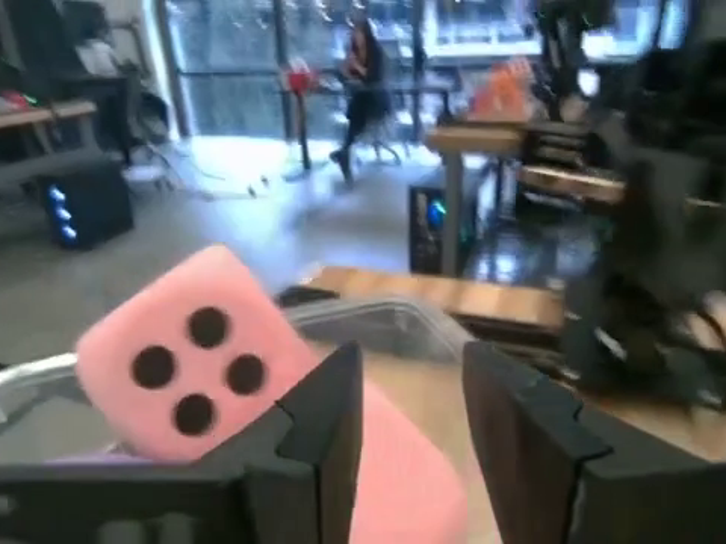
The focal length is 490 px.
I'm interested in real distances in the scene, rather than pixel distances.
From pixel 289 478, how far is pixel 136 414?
0.164 meters

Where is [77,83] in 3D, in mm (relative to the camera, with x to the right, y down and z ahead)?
(-2056, -1359, 3560)

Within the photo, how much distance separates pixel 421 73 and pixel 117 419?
4543 millimetres

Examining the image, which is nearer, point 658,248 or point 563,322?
point 658,248

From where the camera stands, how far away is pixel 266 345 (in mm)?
204

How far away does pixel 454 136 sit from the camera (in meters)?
1.632

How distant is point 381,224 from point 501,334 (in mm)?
2816

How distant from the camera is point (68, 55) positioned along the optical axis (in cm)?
358.4

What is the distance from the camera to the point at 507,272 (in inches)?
87.08

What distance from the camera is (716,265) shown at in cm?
19.1

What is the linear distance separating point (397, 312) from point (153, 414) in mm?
146

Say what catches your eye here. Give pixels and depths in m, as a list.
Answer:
- pink die [189,370]: 0.193 m

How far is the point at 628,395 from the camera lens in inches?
16.35

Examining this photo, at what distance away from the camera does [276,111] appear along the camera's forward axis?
4.995 meters

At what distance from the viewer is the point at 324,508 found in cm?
6.3

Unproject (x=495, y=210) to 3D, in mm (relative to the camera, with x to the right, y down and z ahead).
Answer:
(713, -330, 2631)

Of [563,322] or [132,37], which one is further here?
[132,37]
